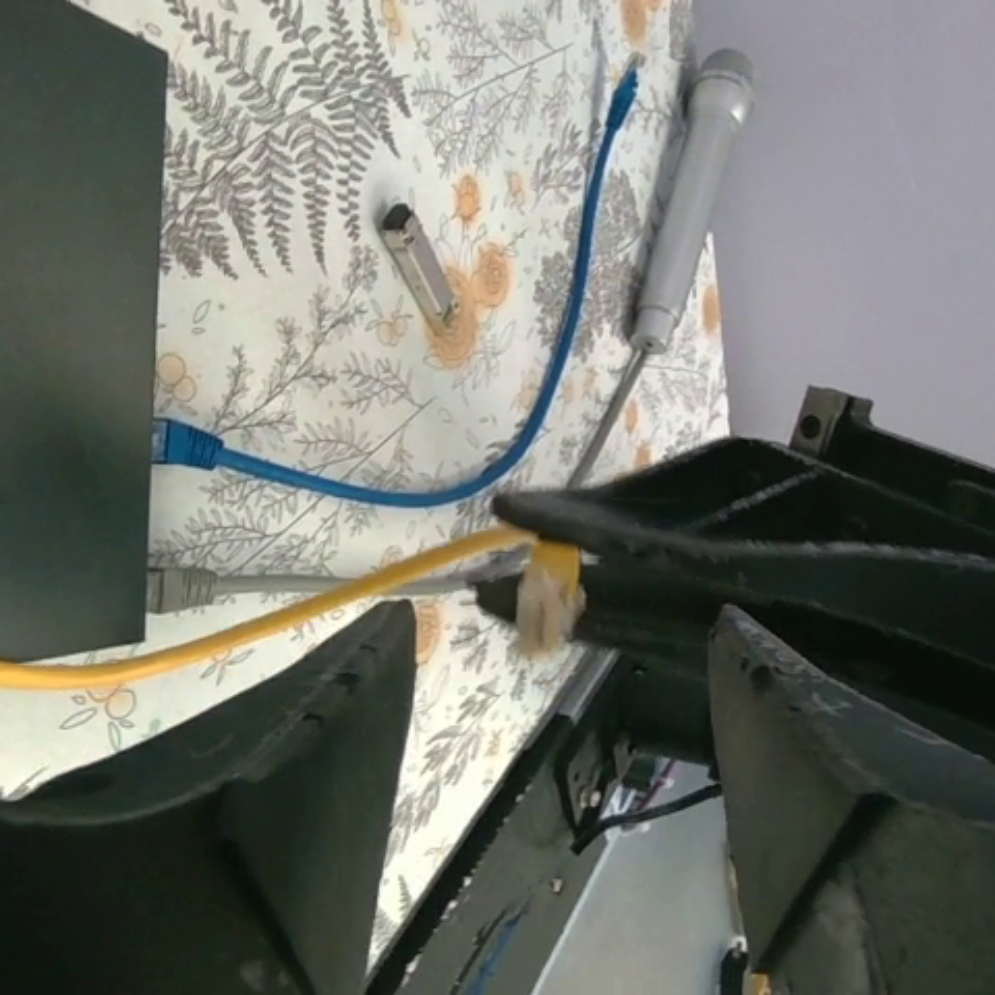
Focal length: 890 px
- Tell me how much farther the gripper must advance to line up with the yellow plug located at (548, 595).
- About 6 mm
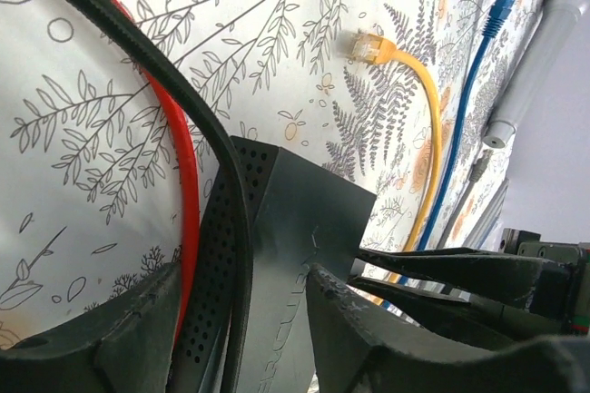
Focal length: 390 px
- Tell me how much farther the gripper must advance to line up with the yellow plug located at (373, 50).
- About 117 mm
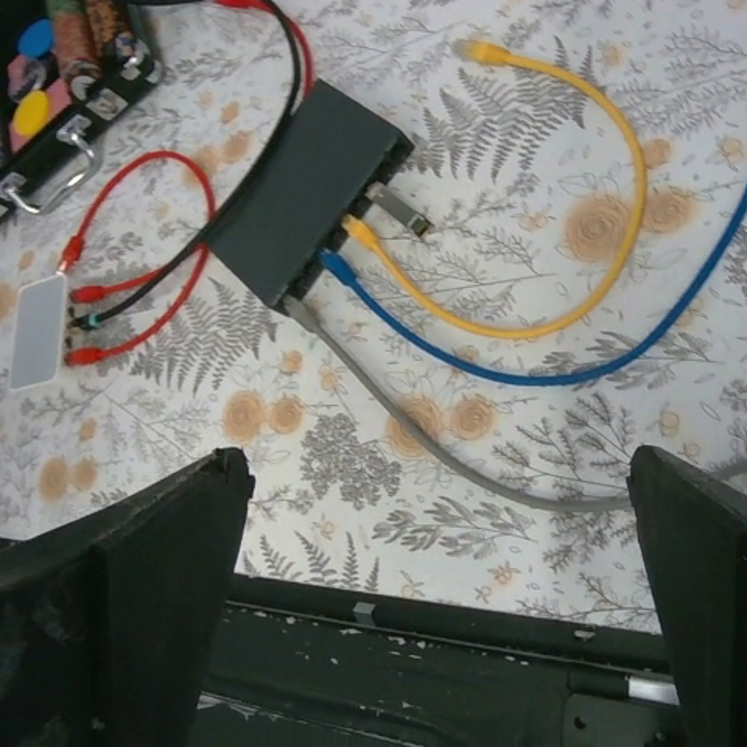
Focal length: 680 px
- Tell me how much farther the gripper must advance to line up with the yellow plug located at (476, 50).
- About 409 mm
